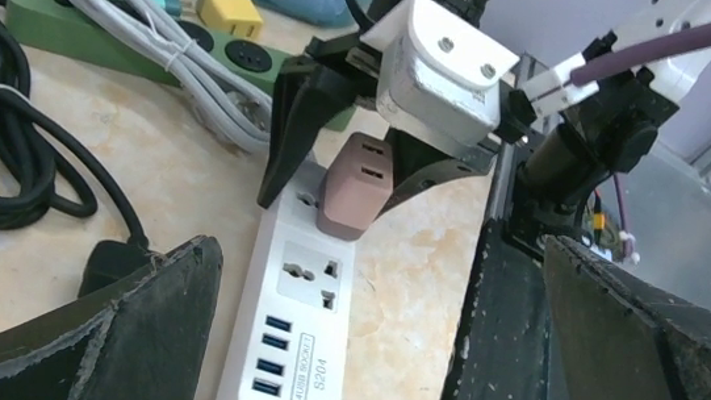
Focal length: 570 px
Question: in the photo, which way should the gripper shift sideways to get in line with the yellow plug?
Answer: left

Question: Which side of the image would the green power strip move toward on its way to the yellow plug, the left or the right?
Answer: right

